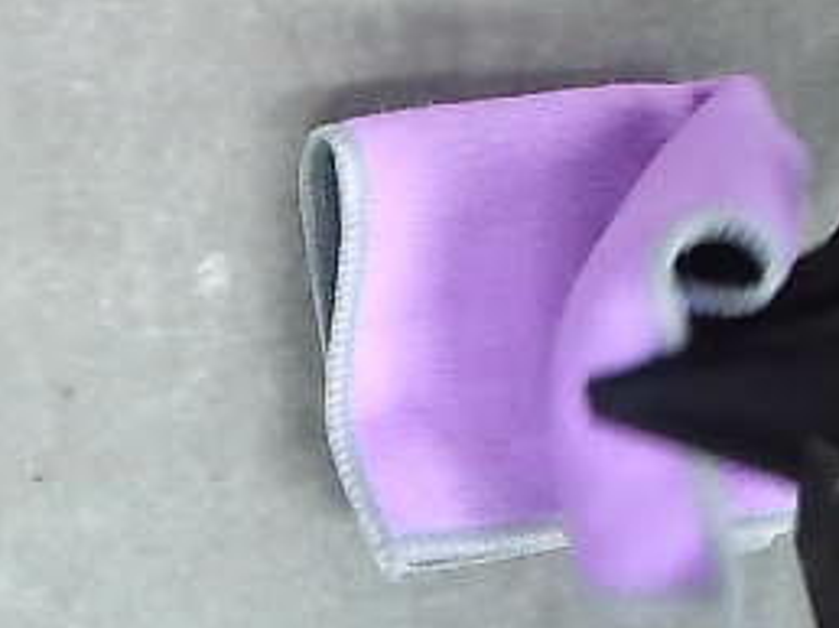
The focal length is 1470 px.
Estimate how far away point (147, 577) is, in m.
0.346
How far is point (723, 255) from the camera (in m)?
0.305
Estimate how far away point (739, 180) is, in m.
0.303
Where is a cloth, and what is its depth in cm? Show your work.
Location: (521, 248)
Opposite edges: (548, 96), (577, 557)
Span in the image = √((577 − 548)² + (557 − 96)²) = 462 px
Physical span ≈ 10.9 cm
Depth = focal length × physical span / span in the image = 1470 × 10.9 / 462 = 34.7 cm
